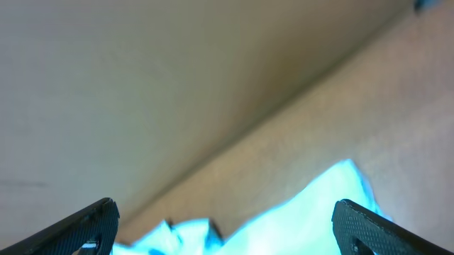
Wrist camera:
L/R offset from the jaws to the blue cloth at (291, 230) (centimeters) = right 10
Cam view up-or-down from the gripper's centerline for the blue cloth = down
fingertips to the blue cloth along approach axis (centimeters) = 18
